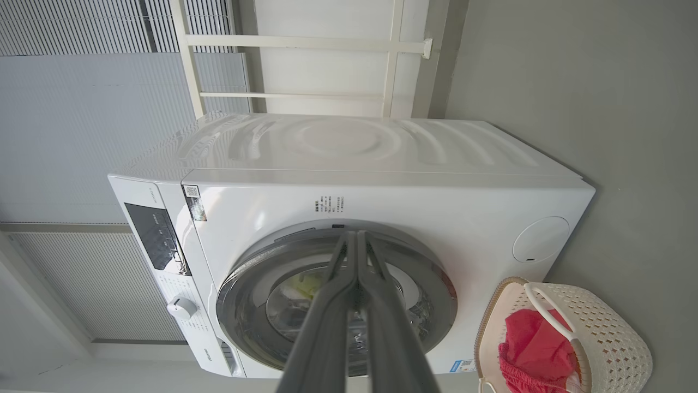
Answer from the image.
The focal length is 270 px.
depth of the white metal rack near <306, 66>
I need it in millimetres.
That's 1022 millimetres.

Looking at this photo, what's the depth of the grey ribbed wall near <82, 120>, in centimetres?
I'd say 106.4 centimetres.

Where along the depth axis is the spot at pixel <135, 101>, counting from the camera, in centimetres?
Estimated at 104.2 centimetres.

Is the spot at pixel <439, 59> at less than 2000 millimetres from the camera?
yes

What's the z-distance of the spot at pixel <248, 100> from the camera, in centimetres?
105.7 centimetres.

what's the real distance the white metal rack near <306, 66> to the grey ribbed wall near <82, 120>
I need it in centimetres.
Roughly 95.7 centimetres in a straight line.

